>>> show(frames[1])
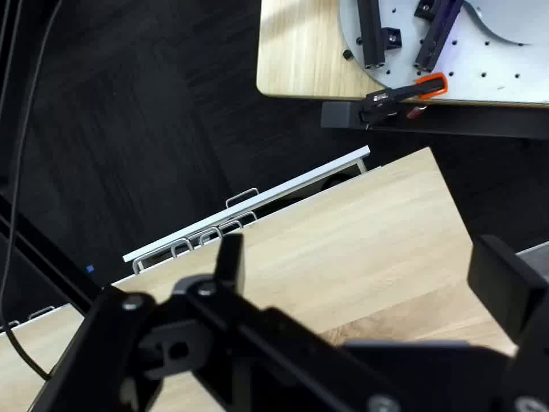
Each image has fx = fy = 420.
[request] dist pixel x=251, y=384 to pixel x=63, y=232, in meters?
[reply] 1.651 metres.
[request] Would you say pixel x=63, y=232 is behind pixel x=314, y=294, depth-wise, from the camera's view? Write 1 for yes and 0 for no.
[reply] 1
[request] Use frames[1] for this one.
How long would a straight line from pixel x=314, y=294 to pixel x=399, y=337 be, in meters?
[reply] 0.109 metres.
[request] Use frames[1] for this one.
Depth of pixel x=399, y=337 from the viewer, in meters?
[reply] 0.481 metres.
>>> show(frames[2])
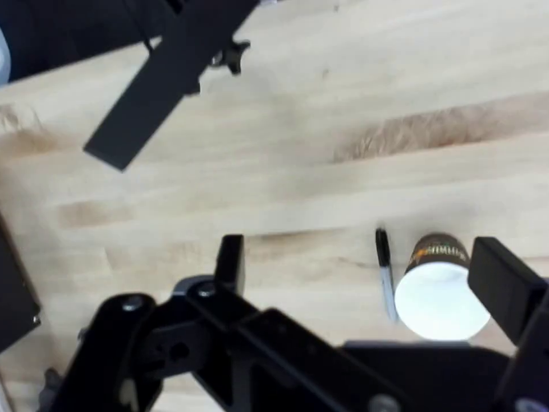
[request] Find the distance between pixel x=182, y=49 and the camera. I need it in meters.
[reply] 0.296 metres.
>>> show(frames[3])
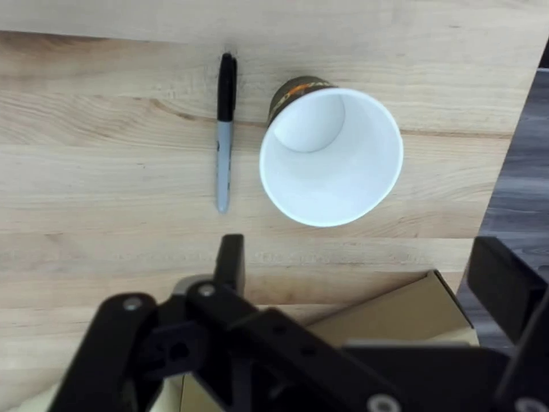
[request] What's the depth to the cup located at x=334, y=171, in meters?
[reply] 0.319 metres.
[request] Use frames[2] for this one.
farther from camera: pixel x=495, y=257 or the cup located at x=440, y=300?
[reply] The cup located at x=440, y=300.
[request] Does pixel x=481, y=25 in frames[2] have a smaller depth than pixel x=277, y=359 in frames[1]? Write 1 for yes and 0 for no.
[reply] 0
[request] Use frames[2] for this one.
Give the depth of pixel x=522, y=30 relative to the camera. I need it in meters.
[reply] 0.397 metres.
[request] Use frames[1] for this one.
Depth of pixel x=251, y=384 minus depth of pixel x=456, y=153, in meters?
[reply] -1.159 metres.
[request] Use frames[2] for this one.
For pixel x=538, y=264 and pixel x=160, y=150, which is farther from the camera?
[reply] Pixel x=160, y=150.
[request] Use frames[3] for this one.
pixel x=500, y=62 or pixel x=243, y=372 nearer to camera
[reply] Pixel x=243, y=372.
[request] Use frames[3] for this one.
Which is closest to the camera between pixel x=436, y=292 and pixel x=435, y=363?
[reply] Pixel x=435, y=363.
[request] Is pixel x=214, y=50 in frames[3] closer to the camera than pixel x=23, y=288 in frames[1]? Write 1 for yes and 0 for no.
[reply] 1
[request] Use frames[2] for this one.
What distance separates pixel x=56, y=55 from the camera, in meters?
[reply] 1.622 metres.
